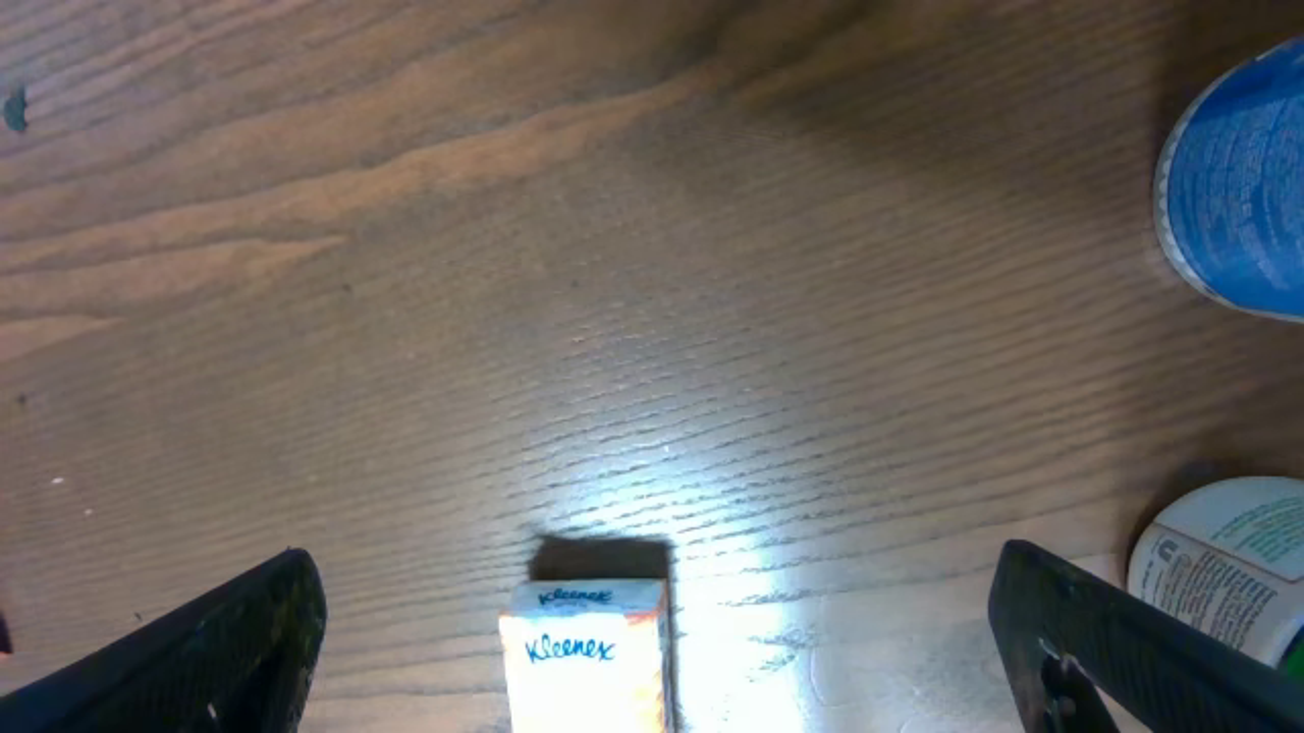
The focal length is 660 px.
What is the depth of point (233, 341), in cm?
24.3
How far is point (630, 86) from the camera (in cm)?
20.4
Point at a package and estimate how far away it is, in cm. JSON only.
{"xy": [581, 628], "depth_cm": 20.9}
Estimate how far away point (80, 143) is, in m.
0.240
